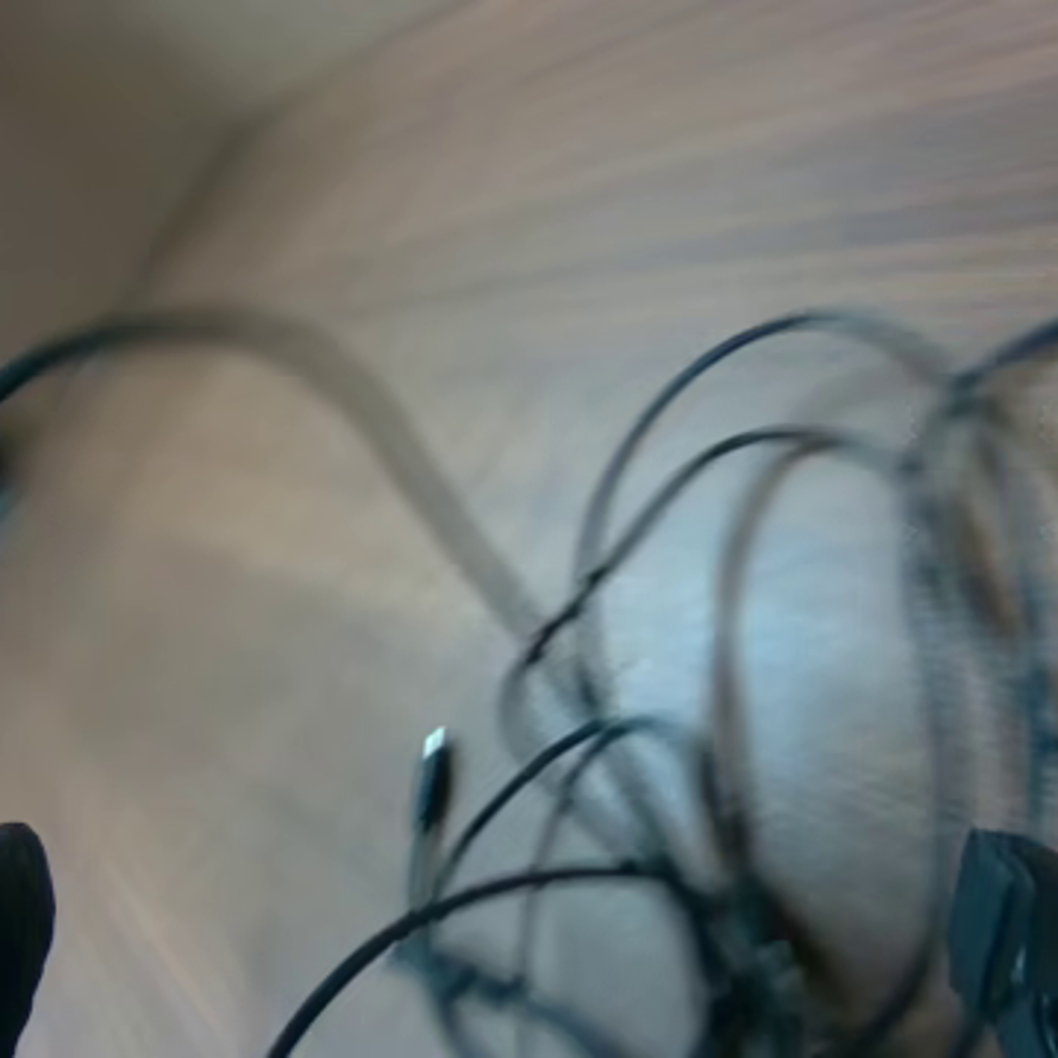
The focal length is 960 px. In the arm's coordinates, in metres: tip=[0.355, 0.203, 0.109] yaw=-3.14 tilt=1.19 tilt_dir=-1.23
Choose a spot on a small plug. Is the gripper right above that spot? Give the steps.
Small plug: pixel (433, 780)
Where the gripper would land: (948, 1035)
Gap right in the picture ~ -0.137 m
Gap up in the picture ~ 0.083 m
Picture right, in the arm's axes = (cos(yaw), sin(yaw)) = (cos(-3.14), sin(-3.14)) = (-1.000, -0.002)
Picture up, in the arm's axes = (-sin(yaw), cos(yaw)) = (0.002, -1.000)
Move = gap right * picture right + gap up * picture up = -0.137 * (-1.000, -0.002) + 0.083 * (0.002, -1.000) = (0.137, -0.083) m
Goal = tip + move = (0.355, 0.203) + (0.137, -0.083) = (0.492, 0.120) m
Distance to move = sqrt(0.137**2 + (-0.083)**2) = 0.160 m
Lined up (within 0.02 m)? 0.160 >= 0.02, so no
